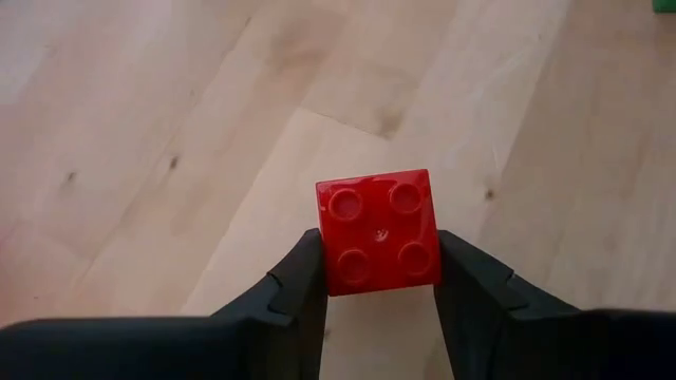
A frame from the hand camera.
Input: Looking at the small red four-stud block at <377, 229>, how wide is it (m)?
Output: My estimate is 0.031 meters.
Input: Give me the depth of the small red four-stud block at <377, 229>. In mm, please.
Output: 92 millimeters.
